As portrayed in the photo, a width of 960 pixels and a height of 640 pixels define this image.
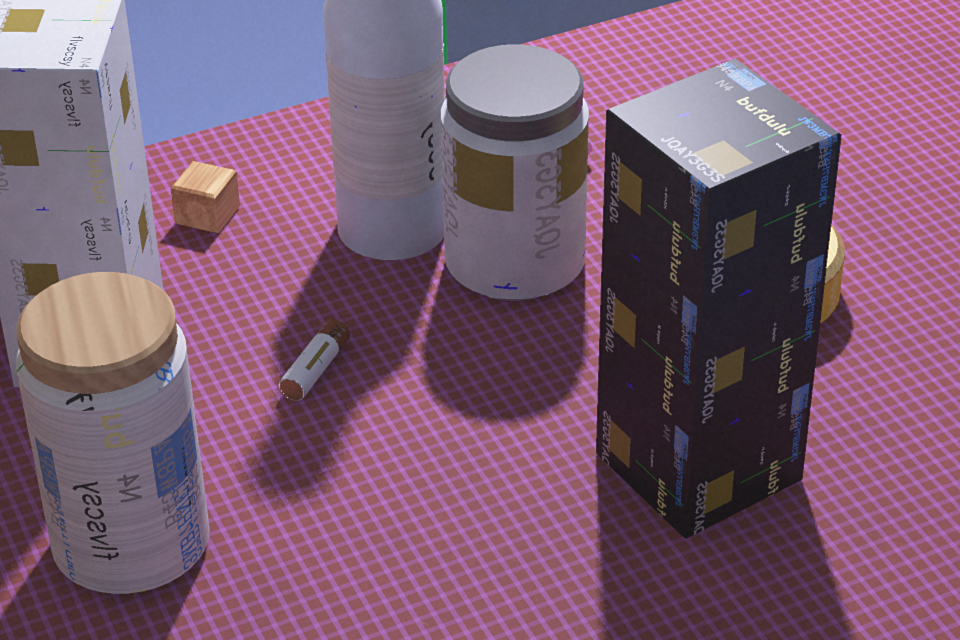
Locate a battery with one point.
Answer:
(314, 360)

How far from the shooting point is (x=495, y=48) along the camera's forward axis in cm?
111.3

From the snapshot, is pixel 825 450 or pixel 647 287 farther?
pixel 825 450

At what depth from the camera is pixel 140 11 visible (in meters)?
2.66

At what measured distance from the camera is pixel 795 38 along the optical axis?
1.33 m

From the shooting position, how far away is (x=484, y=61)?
3.622 ft

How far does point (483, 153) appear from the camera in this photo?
1.08 m

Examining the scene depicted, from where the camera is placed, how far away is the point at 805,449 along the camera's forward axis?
102.3 centimetres

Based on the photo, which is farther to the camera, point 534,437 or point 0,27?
point 534,437

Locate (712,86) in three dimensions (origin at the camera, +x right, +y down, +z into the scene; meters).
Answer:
(0.099, -0.100, 0.936)

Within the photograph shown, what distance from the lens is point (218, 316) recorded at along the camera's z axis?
1.14m

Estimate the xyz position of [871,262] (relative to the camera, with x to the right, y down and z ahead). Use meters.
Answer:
(0.208, -0.030, 1.163)

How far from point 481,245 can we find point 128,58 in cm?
20.4

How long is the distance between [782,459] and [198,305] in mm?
321

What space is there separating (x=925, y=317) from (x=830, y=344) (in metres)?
0.06

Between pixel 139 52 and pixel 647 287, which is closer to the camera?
pixel 647 287

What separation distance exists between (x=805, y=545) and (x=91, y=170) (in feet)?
1.21

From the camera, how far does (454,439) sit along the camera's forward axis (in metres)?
1.06

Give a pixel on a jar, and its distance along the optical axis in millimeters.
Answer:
(113, 431), 915 millimeters
